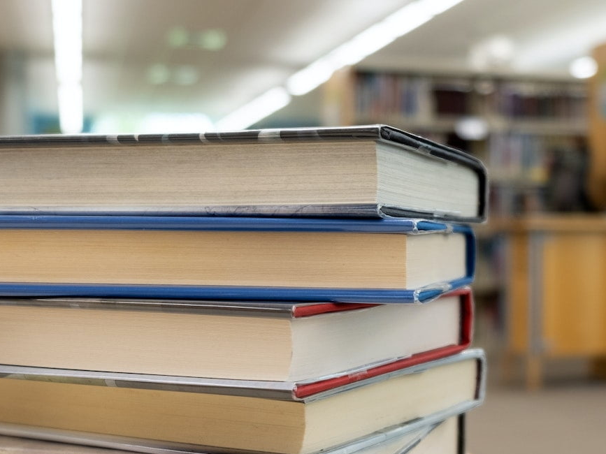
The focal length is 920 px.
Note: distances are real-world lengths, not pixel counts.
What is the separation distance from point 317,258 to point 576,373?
16.1 feet

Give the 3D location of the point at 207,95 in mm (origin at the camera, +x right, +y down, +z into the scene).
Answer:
(-1476, -2090, 15043)

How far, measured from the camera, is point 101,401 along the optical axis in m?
0.45

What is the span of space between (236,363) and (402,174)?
114 millimetres

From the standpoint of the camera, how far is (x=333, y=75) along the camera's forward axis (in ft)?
18.9

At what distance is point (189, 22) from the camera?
32.8 feet

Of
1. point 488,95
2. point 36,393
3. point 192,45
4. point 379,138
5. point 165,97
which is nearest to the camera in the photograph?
point 379,138

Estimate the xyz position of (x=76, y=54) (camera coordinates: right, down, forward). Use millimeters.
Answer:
(-2759, -2145, 12036)

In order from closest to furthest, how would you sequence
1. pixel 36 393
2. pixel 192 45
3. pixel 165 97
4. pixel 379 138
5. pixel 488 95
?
pixel 379 138, pixel 36 393, pixel 488 95, pixel 192 45, pixel 165 97

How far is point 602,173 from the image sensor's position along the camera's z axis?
16.3ft

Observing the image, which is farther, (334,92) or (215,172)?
(334,92)

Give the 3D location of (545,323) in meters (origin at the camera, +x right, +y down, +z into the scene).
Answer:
(1.21, 0.49, 4.48)

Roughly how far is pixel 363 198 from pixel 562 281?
431 cm

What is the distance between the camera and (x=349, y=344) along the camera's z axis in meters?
0.42

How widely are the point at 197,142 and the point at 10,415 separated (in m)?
0.17

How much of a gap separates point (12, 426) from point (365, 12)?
9177mm

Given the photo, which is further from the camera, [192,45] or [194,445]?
[192,45]

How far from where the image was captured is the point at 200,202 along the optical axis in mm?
429

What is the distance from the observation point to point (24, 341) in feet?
1.49

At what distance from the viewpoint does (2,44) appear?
38.7ft

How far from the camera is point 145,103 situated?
15.9 m

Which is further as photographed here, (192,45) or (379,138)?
(192,45)
